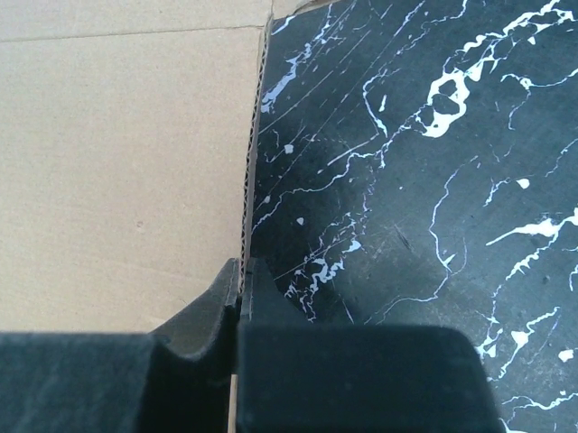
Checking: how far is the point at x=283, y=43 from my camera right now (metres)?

Roughly 0.272 m.

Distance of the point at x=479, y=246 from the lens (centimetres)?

Around 22.2 cm.

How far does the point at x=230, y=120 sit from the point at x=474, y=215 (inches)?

It's about 5.7 in.

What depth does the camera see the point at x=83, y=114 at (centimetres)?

Approximately 20.8 cm.

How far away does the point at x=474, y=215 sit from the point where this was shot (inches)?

Approximately 8.8 in.

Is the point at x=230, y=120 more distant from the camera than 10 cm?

yes

